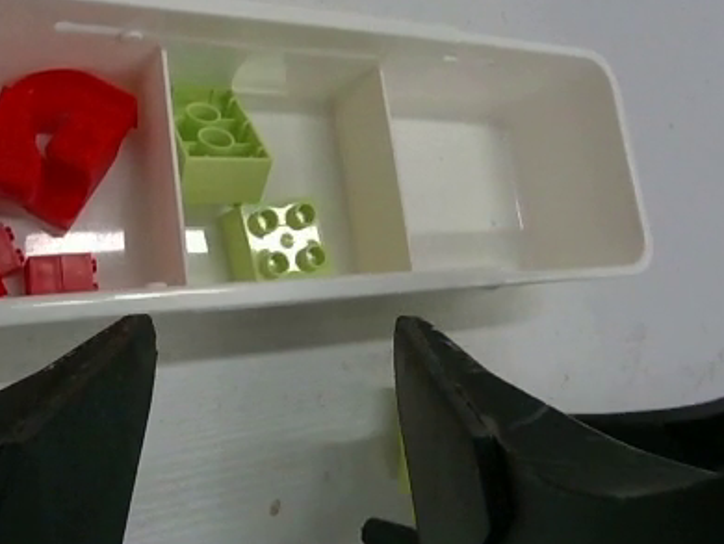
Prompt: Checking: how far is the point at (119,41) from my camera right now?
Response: It's about 224 mm away.

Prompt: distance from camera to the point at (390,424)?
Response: 299 mm, roughly.

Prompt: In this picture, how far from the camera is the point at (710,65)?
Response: 470 mm from the camera.

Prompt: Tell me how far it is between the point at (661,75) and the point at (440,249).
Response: roughly 214 mm

